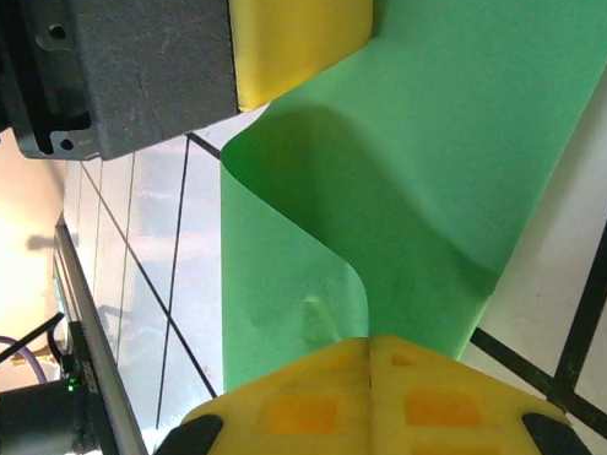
Say whether the arm needs to shift left or right to align with the sheet located at (519, 69).
Options: left | right
Answer: right
By how much should the gripper move forward to bring its tips level with the sheet located at (519, 69)? I need it in centimetres.
Answer: 2.1 centimeters
From the hand camera, give the sheet located at (519, 69)'s vertical offset from the gripper centerline.
Options: 5.2 centimeters down | 5.2 centimeters up
Answer: 5.2 centimeters up
